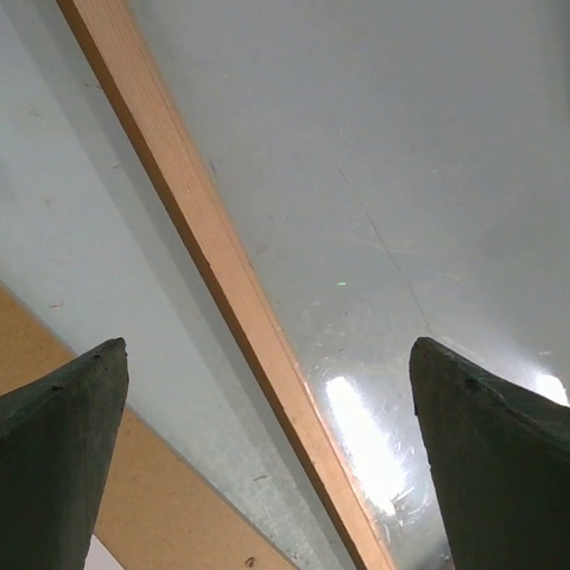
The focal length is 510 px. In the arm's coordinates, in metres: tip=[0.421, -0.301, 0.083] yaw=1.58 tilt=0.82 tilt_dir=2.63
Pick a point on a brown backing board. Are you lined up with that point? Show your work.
Brown backing board: at (169, 525)
Where the gripper would land if lowered vertically: (187, 304)
Error right in the image ≈ -0.013 m
Error up in the image ≈ -0.098 m
Image right, in the arm's axes = (cos(yaw), sin(yaw)) = (cos(1.58), sin(1.58)) = (-0.009, 1.000)
Image up, in the arm's axes = (-sin(yaw), cos(yaw)) = (-1.000, -0.009)
Move = error right * image right + error up * image up = -0.013 * (-0.009, 1.000) + (-0.098) * (-1.000, -0.009) = (0.098, -0.012) m
New position = tip + move = (0.421, -0.301) + (0.098, -0.012) = (0.519, -0.313) m
Length of the move = sqrt(0.098^2 + (-0.012)^2) = 0.099 m
Lined up (within 0.02 m)? 0.099 >= 0.02, so no
